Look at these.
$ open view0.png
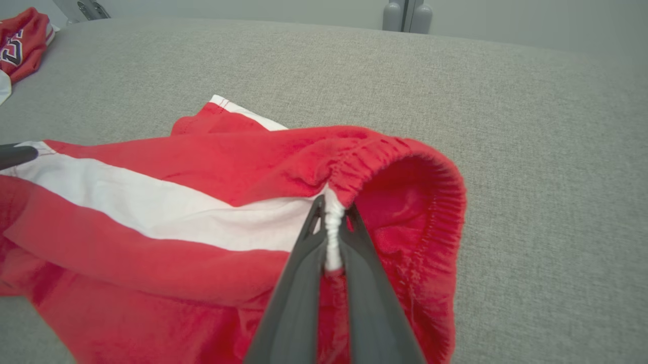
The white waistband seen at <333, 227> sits 0.083 meters from the camera.
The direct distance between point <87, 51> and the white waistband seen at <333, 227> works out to 0.443 meters.
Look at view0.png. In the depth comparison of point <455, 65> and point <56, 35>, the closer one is point <455, 65>.
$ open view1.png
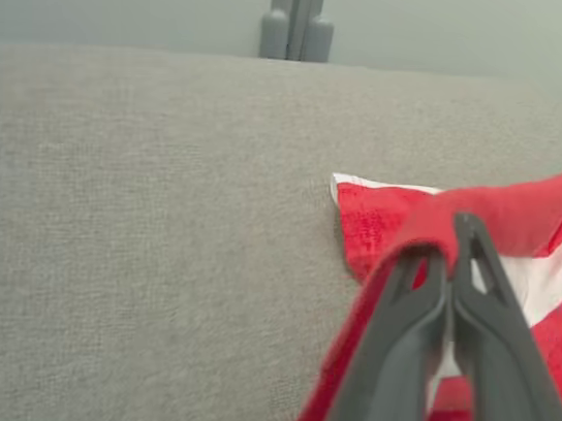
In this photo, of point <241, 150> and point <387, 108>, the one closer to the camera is point <241, 150>.
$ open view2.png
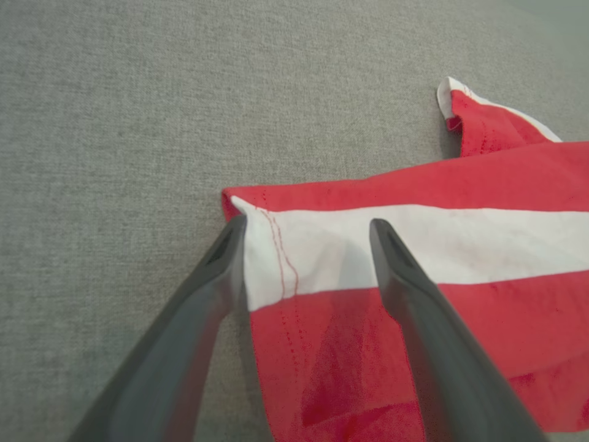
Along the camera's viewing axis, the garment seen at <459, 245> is 0.128 meters out.
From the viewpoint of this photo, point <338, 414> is 0.107 meters away.
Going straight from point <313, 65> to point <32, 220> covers 0.146 meters.
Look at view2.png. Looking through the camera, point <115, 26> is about 0.132 meters away.
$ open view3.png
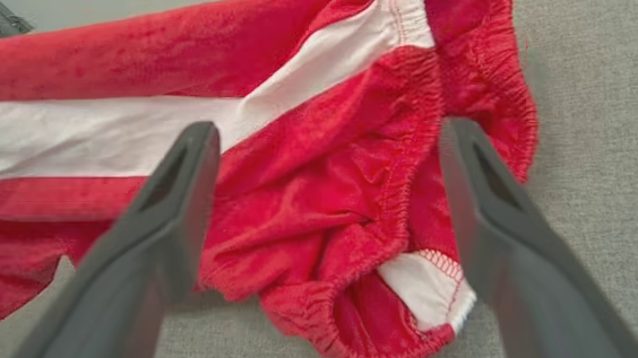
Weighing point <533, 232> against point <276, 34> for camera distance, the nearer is point <533, 232>.
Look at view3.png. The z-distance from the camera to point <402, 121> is 0.242 meters.
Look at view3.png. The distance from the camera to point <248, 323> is 0.273 meters.
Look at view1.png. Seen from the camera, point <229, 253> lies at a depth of 0.295 meters.
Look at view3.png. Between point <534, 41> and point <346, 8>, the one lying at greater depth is point <534, 41>.
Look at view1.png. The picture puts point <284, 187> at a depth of 0.336 meters.
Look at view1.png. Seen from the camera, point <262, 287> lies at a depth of 0.283 meters.
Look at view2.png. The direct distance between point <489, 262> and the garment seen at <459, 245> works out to 0.015 meters.
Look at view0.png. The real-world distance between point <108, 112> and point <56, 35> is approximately 0.295 meters.
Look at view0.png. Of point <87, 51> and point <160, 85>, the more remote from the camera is point <87, 51>.
